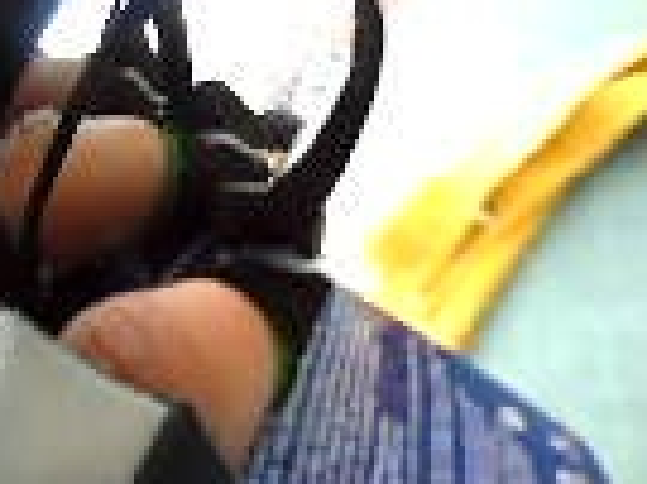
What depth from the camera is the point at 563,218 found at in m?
0.180

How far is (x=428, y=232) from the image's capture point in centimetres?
24.0

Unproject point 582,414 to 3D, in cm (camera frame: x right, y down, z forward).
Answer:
(11.9, 8.3, 13.1)

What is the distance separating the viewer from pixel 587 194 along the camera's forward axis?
0.171 meters

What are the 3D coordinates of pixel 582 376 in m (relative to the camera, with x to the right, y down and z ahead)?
(0.122, 0.064, 0.138)

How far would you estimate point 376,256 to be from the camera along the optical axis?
0.910 feet

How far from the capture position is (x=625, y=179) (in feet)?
0.502

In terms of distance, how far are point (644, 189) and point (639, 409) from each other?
12.0 cm

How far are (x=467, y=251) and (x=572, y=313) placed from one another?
0.077m

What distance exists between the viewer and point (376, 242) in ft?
0.913

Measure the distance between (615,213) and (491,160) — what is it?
0.296 ft

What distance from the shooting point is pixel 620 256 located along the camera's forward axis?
0.463 feet

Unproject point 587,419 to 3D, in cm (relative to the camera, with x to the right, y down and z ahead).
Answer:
(12.0, 8.4, 12.7)

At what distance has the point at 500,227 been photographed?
200mm

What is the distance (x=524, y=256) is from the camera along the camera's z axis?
194mm

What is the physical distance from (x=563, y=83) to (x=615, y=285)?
148 millimetres
